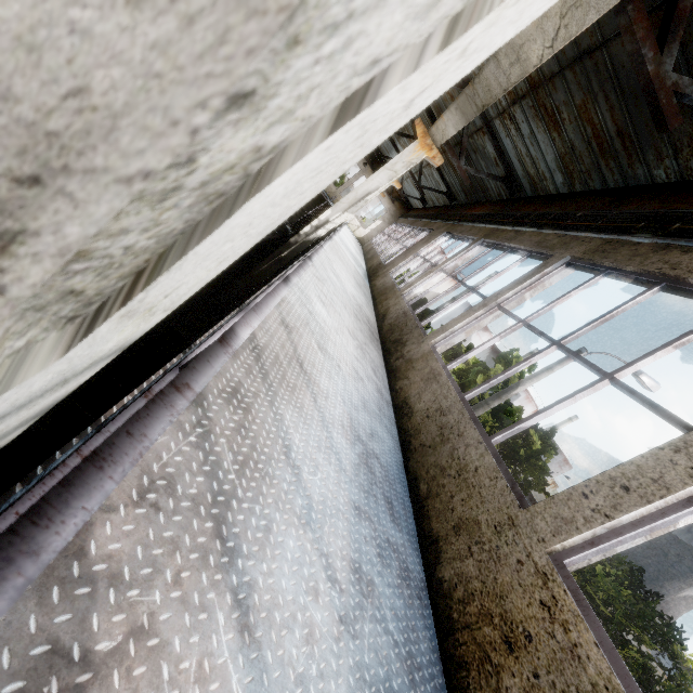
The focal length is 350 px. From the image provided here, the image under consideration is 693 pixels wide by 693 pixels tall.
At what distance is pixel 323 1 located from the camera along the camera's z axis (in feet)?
0.92

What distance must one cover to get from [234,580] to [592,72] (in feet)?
26.9

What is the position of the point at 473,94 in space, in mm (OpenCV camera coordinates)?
(2093, -4141, 5699)

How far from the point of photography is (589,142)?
6.61 metres

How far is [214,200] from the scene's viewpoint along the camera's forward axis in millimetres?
387

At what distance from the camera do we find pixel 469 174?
13.3 metres

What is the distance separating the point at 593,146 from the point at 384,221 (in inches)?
994

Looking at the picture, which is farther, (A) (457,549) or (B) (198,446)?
(A) (457,549)

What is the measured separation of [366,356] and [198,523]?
446cm

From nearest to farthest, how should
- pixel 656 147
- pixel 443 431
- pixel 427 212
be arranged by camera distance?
pixel 443 431 < pixel 656 147 < pixel 427 212

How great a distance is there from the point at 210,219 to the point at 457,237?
12590 mm

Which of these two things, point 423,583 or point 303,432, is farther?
point 423,583

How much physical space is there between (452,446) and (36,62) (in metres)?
3.96

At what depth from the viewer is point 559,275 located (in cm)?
573

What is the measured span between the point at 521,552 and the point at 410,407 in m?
2.50

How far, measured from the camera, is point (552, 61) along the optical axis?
247 inches

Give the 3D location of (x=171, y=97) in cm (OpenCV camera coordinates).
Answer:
(-14, -20, 28)

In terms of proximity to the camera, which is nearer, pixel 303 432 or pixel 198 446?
pixel 198 446

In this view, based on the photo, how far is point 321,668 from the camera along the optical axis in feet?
4.60

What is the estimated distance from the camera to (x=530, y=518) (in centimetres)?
262

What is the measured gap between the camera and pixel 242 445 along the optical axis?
177 cm

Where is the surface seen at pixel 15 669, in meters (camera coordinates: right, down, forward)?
(-0.70, 0.69, 0.73)

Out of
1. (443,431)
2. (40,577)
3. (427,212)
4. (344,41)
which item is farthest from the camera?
(427,212)
